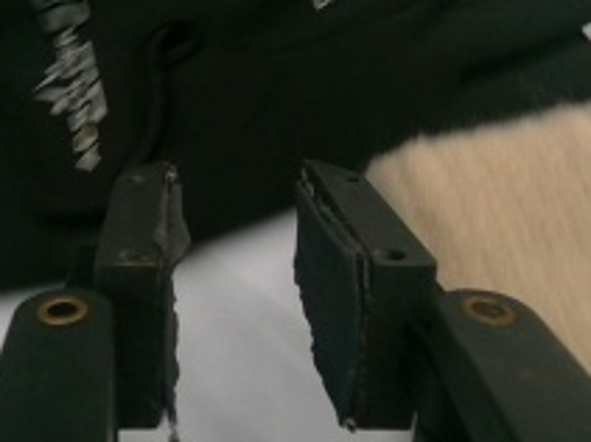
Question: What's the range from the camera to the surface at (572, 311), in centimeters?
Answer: 12.6 cm

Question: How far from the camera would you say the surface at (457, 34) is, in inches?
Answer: 6.6 in

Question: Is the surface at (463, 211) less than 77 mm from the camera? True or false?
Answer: False

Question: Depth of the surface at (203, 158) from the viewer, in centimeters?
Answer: 14.8 cm

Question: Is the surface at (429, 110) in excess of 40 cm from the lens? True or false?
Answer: False

